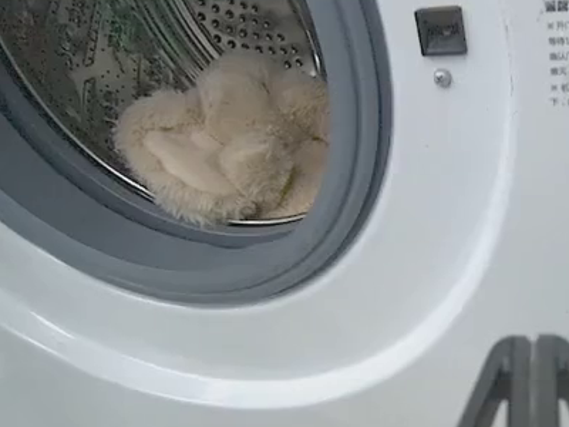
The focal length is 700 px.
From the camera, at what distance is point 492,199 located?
1.185 feet

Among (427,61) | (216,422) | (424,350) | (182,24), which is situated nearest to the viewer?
(427,61)

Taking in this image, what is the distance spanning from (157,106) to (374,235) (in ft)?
0.854

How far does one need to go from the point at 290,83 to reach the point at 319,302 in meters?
0.213

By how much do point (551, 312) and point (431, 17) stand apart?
16.3cm

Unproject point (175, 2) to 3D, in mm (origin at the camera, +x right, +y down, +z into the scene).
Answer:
(-90, -188, 724)

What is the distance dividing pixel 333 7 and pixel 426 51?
0.048 meters

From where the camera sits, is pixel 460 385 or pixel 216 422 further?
pixel 216 422

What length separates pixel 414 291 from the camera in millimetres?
423

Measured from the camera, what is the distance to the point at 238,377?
0.542 m

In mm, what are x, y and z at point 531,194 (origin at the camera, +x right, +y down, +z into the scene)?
(118, -12, 333)

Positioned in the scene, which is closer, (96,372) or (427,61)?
(427,61)

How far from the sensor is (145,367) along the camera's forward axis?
579 mm

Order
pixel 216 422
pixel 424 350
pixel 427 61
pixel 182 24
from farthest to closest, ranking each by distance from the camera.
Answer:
pixel 182 24 > pixel 216 422 > pixel 424 350 > pixel 427 61

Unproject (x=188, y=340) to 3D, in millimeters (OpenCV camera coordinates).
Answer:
(-68, 93, 547)

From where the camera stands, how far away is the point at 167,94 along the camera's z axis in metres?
0.624

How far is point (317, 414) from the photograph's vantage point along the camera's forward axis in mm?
496

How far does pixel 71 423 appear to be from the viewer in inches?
25.49

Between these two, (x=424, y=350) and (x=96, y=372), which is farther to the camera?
(x=96, y=372)

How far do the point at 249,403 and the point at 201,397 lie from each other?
0.136 ft

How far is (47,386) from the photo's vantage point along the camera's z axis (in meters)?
0.628

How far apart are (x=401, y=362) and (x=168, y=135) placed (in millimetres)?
275

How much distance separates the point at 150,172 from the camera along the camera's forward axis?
0.600 m
